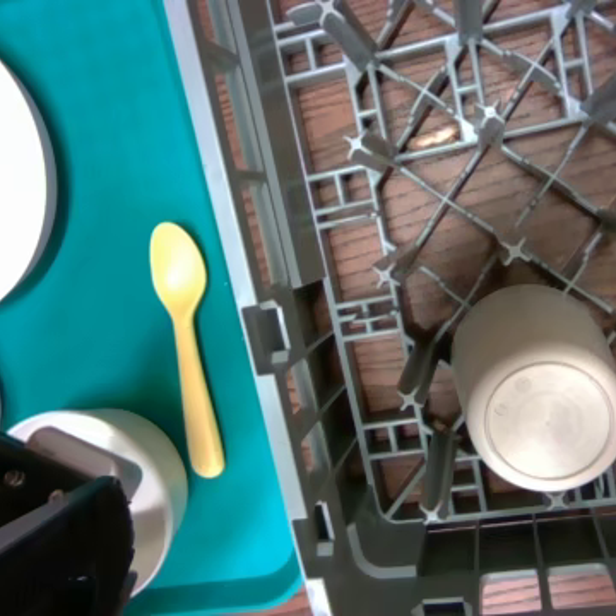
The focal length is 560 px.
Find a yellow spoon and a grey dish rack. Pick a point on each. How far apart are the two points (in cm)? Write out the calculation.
Yellow spoon: at (178, 267), depth ≈ 32.4 cm
Grey dish rack: at (406, 541), depth ≈ 30.7 cm
Difference in the image plane ≈ 20.2 cm
Depth difference = 32.4 − 30.7 = 1.7 cm
Straight-line distance = √(difference in the image plane² + depth difference²) = √(20.2² + 1.7²) = 20.3 cm
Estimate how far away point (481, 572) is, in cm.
27.4
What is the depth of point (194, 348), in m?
0.34
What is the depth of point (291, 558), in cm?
35.9
